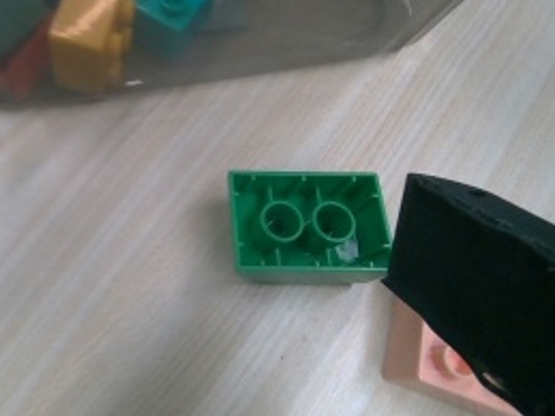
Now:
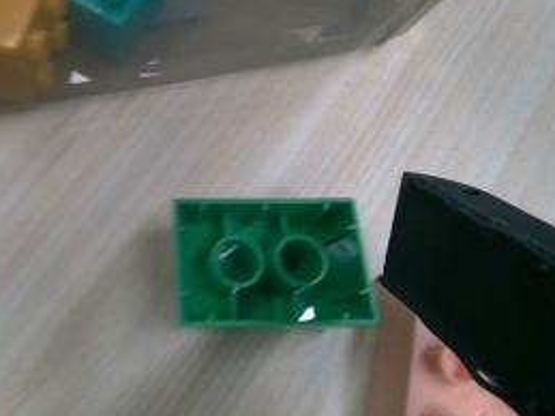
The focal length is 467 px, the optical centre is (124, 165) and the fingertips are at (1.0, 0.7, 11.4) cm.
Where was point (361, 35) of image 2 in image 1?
[378, 43]
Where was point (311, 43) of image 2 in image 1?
[335, 50]
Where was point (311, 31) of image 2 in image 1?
[335, 39]
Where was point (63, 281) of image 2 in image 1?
[131, 242]
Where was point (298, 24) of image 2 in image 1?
[324, 34]
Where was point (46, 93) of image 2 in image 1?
[112, 87]
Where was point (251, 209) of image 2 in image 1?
[292, 181]
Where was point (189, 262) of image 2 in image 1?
[242, 222]
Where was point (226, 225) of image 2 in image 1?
[270, 195]
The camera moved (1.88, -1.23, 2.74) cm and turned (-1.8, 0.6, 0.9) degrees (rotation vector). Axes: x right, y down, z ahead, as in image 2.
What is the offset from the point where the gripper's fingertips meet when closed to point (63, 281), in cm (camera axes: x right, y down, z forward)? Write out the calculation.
Same point in image 1: (131, 242)
Lens distortion: small
Without the rotation = (131, 242) rotated by (1.8, -0.6, -0.9) degrees = (127, 227)
Parallax in x = 127 - 63 = 64 px
Pixels from centre = 127 - 124 = 3 px
Depth = (focal length * move right - pixels from centre * move ahead) / parallax = (467 * 1.88 - 3 * 2.74) / 64 = (877.96 - 8.22) / 64 = 869.74 / 64 = 13.6 cm
Right of the camera = (x - centre x) * depth / focal length = (63 - 124) * 13.6 / 467 = -1.8 cm
Down from the camera = (y - centre y) * depth / focal length = (281 - 165) * 13.6 / 467 = 3.4 cm
Offset = (right, down, depth) - fingertips = (-1.8, 3.4, 13.6) - (1.0, 0.7, 11.4) = (-2.8, 2.7, 2.2) cm
If I closed now, would that point be between the fingertips? no
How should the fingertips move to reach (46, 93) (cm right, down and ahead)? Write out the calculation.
Same point in image 1: (112, 87)
Lens distortion: small
Without the rotation = (112, 87) rotated by (1.8, -0.6, -0.9) degrees = (106, 72)
Parallax in x = 106 - 46 = 60 px
Pixels from centre = 106 - 124 = -18 px
Depth = (focal length * move right - pixels from centre * move ahead) / parallax = (467 * 1.88 - (-18) * 2.74) / 60 = (877.96 - (-49.32)) / 60 = 927.28 / 60 = 15.5 cm
Right of the camera = (x - centre x) * depth / focal length = (46 - 124) * 15.5 / 467 = -2.6 cm
Down from the camera = (y - centre y) * depth / focal length = (93 - 165) * 15.5 / 467 = -2.4 cm
Offset = (right, down, depth) - fingertips = (-2.6, -2.4, 15.5) - (1.0, 0.7, 11.4) = (-3.6, -3.1, 4.1) cm
If I closed now, would that point be between the fingertips? no
